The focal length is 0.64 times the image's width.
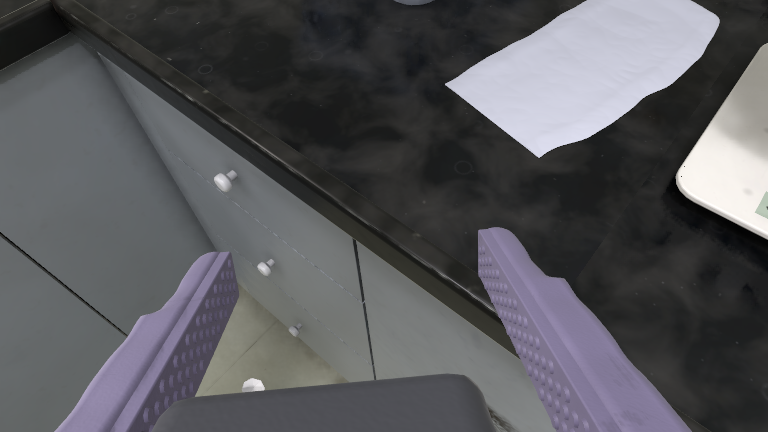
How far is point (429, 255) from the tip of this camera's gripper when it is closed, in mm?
190

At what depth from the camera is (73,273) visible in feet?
2.586

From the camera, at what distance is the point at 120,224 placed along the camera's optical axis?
0.809 m

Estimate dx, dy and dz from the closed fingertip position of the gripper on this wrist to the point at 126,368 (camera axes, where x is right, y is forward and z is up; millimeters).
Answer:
(-46, -62, -17)

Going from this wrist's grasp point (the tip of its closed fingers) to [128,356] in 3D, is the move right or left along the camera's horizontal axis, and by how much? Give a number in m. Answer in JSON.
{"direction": "left", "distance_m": 0.047}

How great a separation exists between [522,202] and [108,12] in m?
0.477

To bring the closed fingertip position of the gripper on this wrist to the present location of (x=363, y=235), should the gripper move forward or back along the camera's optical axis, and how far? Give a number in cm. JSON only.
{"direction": "forward", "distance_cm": 21.9}

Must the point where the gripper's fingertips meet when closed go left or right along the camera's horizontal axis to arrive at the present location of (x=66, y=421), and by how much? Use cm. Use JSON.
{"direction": "left", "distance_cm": 5.0}

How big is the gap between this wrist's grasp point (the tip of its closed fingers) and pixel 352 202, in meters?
0.215

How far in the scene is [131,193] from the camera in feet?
2.603

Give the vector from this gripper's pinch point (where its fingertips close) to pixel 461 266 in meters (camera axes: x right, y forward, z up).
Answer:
(0.063, 0.180, -0.019)

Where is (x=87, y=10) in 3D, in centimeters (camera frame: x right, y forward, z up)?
(-31.8, 53.6, 22.0)

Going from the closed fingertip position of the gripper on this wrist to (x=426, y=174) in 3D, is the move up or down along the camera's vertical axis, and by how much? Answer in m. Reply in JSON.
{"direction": "up", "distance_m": 0.049}

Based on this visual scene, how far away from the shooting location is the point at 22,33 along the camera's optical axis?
54.1 centimetres

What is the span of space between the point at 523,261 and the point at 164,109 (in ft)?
1.853

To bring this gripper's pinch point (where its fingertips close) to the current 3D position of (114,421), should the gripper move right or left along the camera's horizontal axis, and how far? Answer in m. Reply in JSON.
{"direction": "left", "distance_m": 0.041}

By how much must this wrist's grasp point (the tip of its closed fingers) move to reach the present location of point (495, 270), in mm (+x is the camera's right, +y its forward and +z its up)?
(41, -25, 0)

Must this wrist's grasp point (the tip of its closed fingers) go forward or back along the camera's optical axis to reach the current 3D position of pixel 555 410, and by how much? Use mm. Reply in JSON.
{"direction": "back", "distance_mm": 67}

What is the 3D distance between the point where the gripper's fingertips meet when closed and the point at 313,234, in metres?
0.370

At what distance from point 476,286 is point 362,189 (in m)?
0.117
